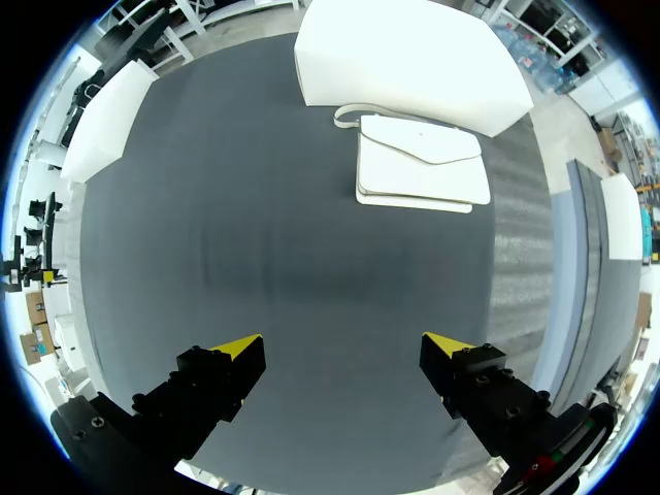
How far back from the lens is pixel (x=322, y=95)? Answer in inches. Approx. 11.6 inches
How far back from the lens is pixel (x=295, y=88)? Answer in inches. Approx. 12.7 inches
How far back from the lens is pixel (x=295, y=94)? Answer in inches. Approx. 12.7 inches
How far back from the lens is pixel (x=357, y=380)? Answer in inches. Approx. 12.6 inches
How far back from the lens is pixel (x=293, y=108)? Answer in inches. Approx. 12.7 inches
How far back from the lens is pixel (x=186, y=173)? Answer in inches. Approx. 12.7 inches
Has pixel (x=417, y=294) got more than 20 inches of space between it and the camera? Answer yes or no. No
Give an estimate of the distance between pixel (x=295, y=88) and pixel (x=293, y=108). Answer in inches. Approx. 2.3 inches
